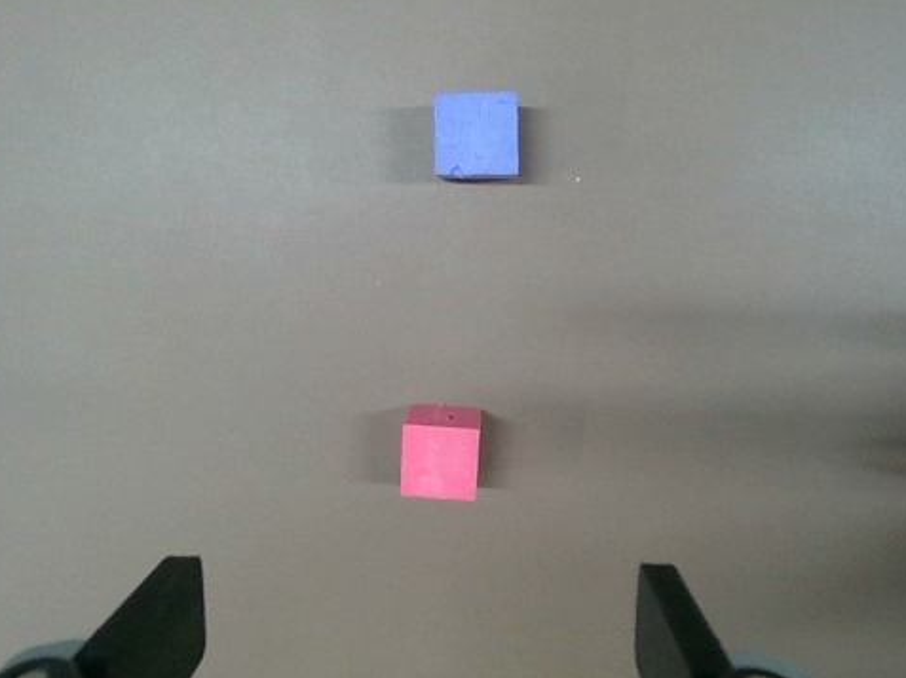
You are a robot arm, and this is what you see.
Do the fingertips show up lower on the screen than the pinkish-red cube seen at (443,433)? yes
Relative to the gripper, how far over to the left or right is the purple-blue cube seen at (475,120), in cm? 1.6 centimetres right
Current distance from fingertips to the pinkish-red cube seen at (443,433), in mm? ~405 millimetres
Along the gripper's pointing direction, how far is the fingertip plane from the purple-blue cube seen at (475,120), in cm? ~38.5 centimetres
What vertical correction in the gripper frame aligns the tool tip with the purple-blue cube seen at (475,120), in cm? 17.9 centimetres up
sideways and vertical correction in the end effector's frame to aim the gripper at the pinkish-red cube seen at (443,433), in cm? 0.9 centimetres left, 5.5 centimetres down
